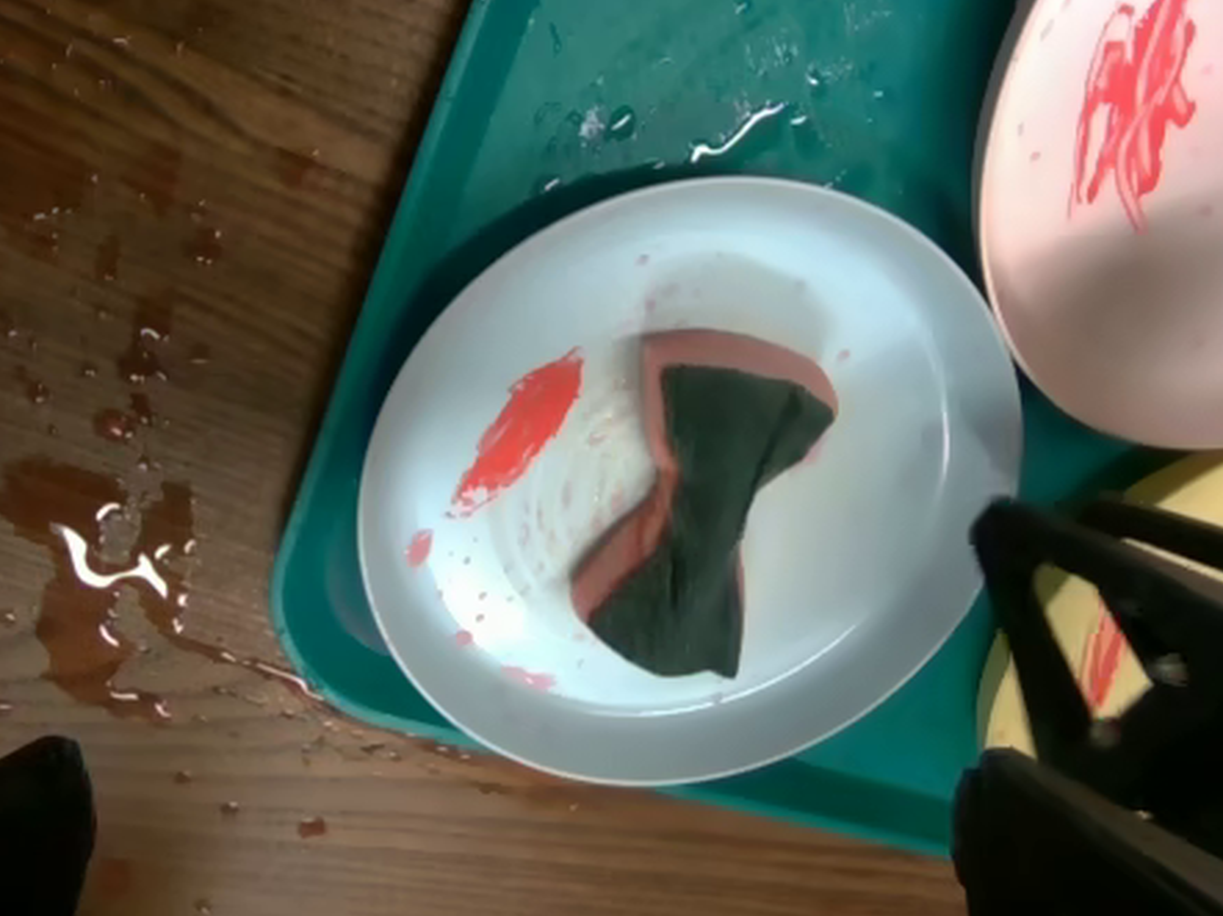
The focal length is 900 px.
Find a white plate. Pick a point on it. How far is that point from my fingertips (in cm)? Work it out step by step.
Where the fingertips would meet: pixel (516, 788), depth ≈ 9.5 cm
White plate: pixel (740, 255), depth ≈ 23.5 cm
Ahead = object depth - fingertip depth = 23.5 - 9.5 = 14.0 cm
Right of the fingertips ≈ 5.7 cm
Down from the fingertips ≈ -9.0 cm
Total distance = sqrt(ahead^2 + right^2 + down^2) = sqrt(14.0^2 + 5.7^2 + (-9.0)^2) = 17.6 cm
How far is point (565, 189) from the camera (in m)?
0.23
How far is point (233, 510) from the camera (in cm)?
25.4
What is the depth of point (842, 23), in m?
0.22
